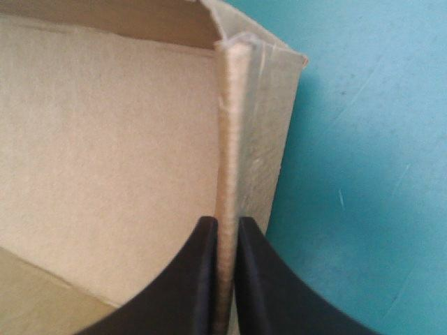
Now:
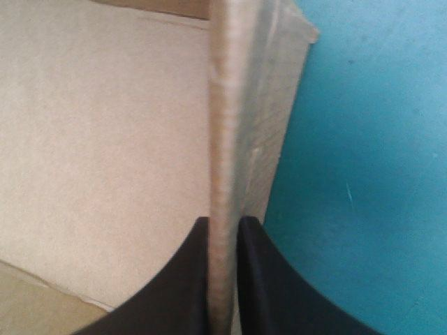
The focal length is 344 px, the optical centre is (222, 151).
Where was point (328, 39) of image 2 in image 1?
[325, 75]
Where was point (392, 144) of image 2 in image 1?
[375, 157]
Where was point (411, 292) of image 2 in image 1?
[393, 287]
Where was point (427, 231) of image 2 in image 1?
[404, 231]
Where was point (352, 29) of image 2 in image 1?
[343, 69]
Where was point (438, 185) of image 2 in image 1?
[411, 192]
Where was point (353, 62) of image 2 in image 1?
[344, 93]
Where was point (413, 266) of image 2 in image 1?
[393, 263]
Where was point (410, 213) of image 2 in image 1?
[390, 215]
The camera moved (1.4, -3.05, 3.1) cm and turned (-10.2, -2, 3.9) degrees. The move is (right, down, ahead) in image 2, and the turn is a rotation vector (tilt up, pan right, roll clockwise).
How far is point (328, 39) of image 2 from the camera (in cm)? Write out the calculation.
Same point in image 1: (325, 75)
Lens distortion: small
With the camera's turn undone = (325, 75) rotated by (10.2, 2, -3.9) degrees = (337, -2)
Shift in y = -2 - 39 = -41 px
Pixels from centre = -2 - 151 = -153 px
Depth = (focal length * move down - pixels from centre * move ahead) / shift = (344 * (-3.05) - (-153) * 3.1) / (-41) = (-1049.2 - (-474.3)) / (-41) = -574.9 / (-41) = 14.0 cm
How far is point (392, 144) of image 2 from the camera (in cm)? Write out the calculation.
Same point in image 1: (375, 157)
Lens distortion: small
With the camera's turn undone = (375, 157) rotated by (10.2, 2, -3.9) degrees = (390, 84)
Shift in y = 84 - 144 = -60 px
Pixels from centre = 84 - 151 = -67 px
Depth = (focal length * move down - pixels from centre * move ahead) / shift = (344 * (-3.05) - (-67) * 3.1) / (-60) = (-1049.2 - (-207.7)) / (-60) = -841.5 / (-60) = 14.0 cm
